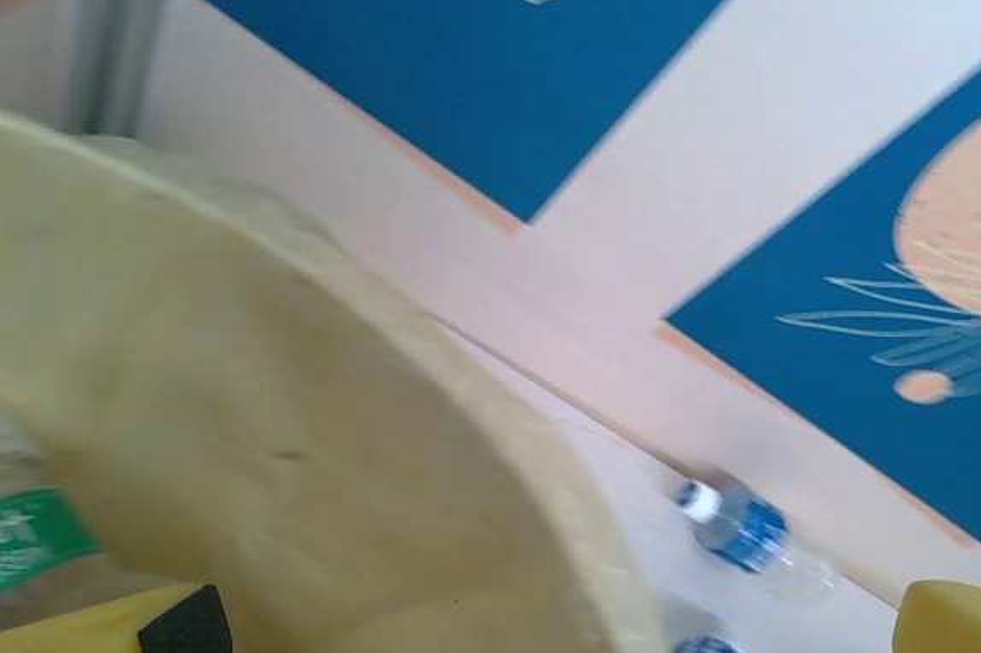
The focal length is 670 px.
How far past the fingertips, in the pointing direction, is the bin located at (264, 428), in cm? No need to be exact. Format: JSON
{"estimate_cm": 7}
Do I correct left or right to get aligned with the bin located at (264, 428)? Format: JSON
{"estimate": "left"}
